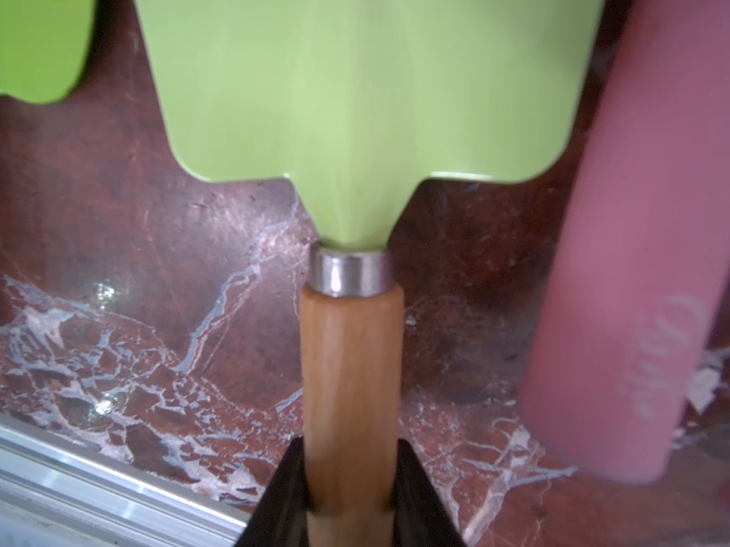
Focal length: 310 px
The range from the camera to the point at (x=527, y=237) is 0.084 metres.
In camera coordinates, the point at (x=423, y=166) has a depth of 0.068 metres.
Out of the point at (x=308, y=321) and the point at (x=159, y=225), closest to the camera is the point at (x=308, y=321).
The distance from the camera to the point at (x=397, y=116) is 0.064 metres.
